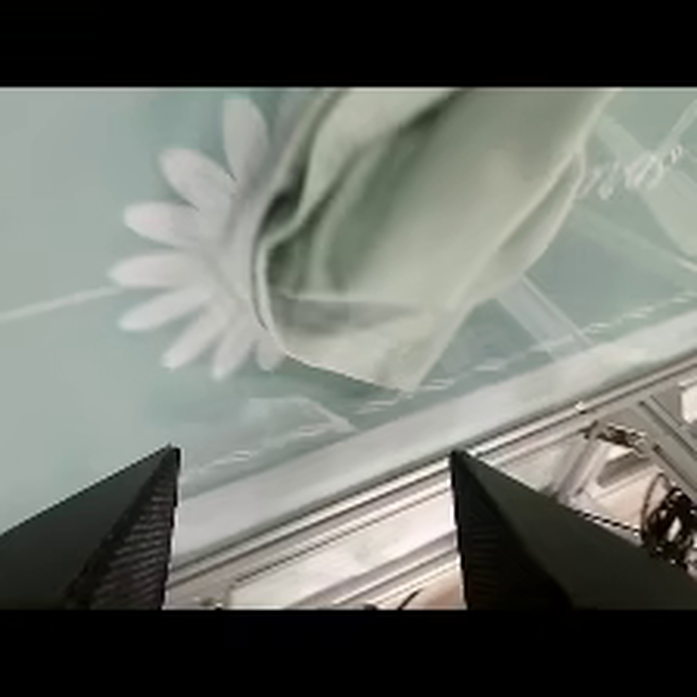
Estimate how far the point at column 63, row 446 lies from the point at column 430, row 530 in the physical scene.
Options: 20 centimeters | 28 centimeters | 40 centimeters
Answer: 28 centimeters
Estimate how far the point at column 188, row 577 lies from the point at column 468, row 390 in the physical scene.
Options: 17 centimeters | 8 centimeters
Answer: 17 centimeters
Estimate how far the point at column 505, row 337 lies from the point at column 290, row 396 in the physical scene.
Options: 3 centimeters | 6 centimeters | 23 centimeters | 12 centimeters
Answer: 12 centimeters
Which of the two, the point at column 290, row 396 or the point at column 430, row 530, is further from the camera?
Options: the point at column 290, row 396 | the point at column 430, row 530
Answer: the point at column 430, row 530
